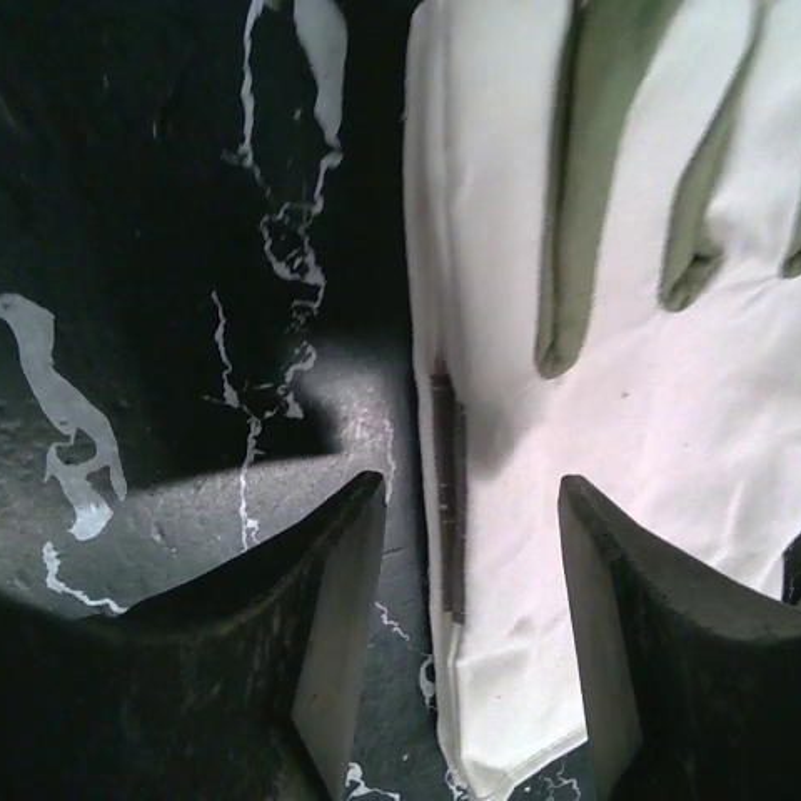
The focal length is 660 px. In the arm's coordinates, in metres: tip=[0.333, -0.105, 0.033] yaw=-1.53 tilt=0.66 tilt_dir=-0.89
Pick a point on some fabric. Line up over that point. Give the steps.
Fabric: at (718, 384)
Going straight down, the gripper lands at: (453, 471)
Gap right in the picture ~ 0.079 m
Gap up in the picture ~ 0.006 m
Picture right, in the arm's axes = (cos(yaw), sin(yaw)) = (cos(-1.53), sin(-1.53)) = (0.041, -0.999)
Picture up, in the arm's axes = (-sin(yaw), cos(yaw)) = (0.999, 0.041)
Move = gap right * picture right + gap up * picture up = 0.079 * (0.041, -0.999) + 0.006 * (0.999, 0.041) = (0.009, -0.079) m
Target = tip + move = (0.333, -0.105) + (0.009, -0.079) = (0.342, -0.184) m
Distance to move = sqrt(0.009**2 + (-0.079)**2) = 0.080 m
Lined up before the move (within 0.02 m)? 0.080 >= 0.02, so no
